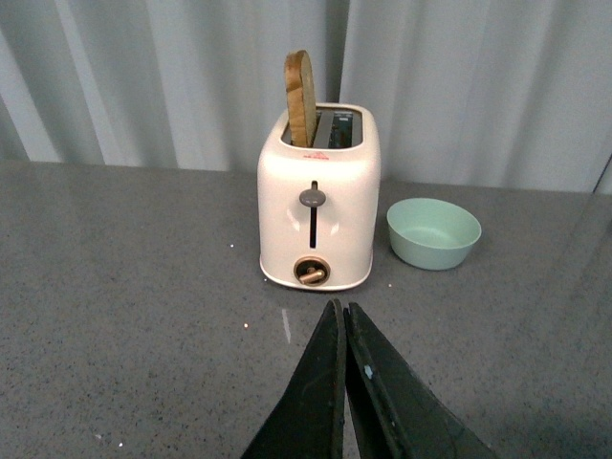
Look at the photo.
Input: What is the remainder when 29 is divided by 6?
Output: Five
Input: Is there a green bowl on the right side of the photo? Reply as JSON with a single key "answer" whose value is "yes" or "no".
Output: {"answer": "yes"}
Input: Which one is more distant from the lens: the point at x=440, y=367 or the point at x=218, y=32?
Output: point at x=218, y=32
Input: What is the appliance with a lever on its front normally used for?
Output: It is used for toasting slices of bread.
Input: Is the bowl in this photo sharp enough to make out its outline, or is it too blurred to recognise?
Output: Sharp enough to make out
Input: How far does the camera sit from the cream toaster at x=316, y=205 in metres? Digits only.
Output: 0.336
